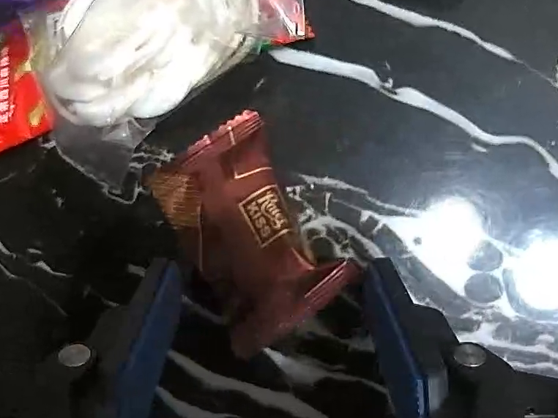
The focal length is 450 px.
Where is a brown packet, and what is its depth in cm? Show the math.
Pixel: (222, 198)
Endpoints: (189, 148), (304, 319)
Apparent size = √((304 - 189)² + (319 - 148)²) = 206 px
True size ≈ 5.9 cm
Depth = focal length × true size / apparent size = 450 × 5.9 / 206 = 12.9 cm
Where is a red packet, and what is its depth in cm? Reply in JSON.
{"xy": [18, 115], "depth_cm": 15.6}
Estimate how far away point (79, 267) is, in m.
0.142
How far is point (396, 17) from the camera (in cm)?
14.6
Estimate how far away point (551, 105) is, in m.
0.129
